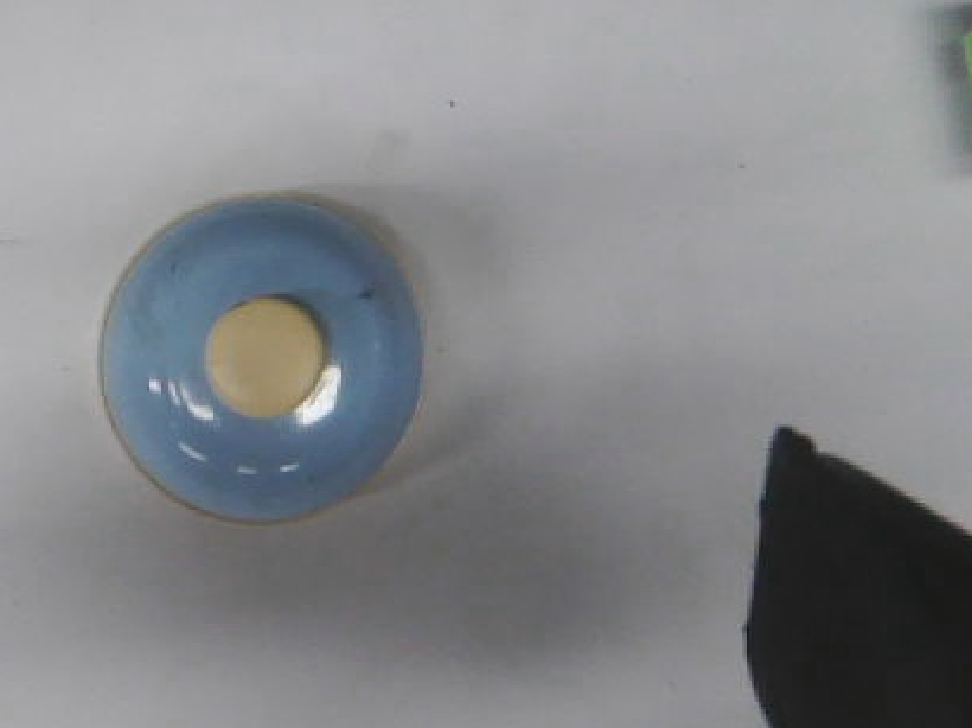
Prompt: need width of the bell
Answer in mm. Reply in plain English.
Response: 58 millimeters or so.

